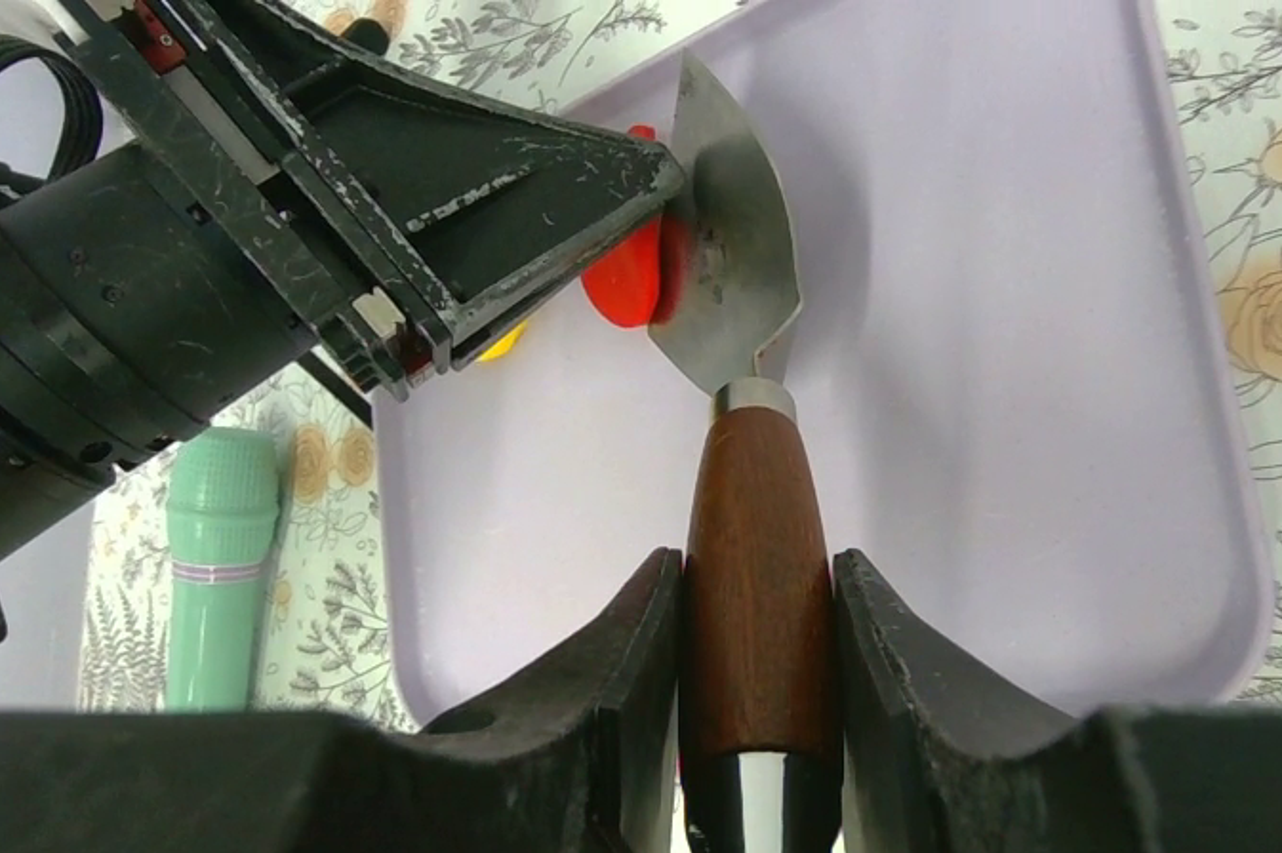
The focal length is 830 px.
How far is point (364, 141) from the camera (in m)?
0.19
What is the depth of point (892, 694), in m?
0.08
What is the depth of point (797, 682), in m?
0.11
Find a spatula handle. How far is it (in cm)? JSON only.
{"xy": [759, 690], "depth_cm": 10.9}
